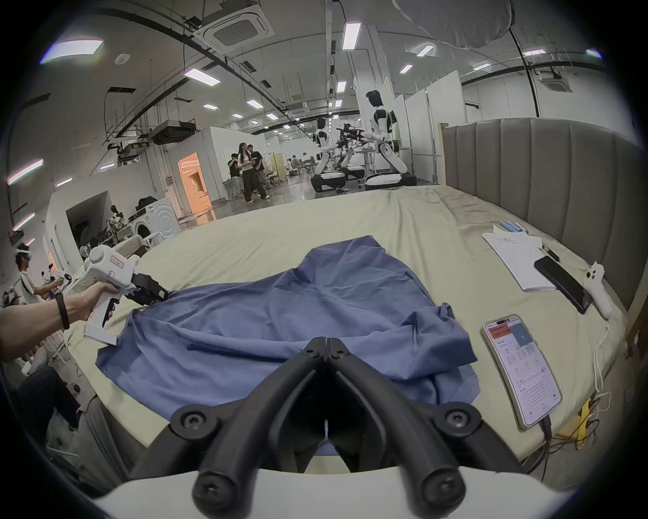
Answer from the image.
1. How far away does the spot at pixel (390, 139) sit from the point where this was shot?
2.069 m
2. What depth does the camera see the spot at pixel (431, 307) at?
0.197 m
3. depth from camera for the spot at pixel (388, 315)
0.231 m
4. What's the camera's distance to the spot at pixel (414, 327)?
0.195 m
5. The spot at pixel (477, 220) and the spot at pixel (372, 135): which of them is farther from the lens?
the spot at pixel (372, 135)
